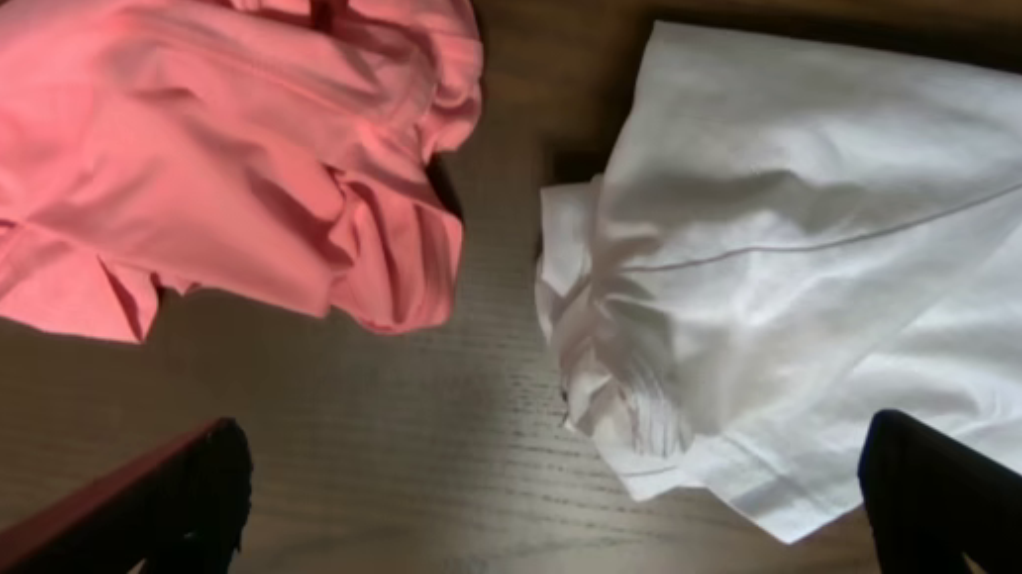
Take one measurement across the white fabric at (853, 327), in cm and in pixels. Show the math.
Actual size ≈ 16.5 cm
Endpoints: (853, 48), (853, 507)
Size in the image = 507 - 48 = 459 px
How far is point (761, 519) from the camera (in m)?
0.236
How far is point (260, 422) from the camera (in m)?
0.275
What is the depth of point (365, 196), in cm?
23.2
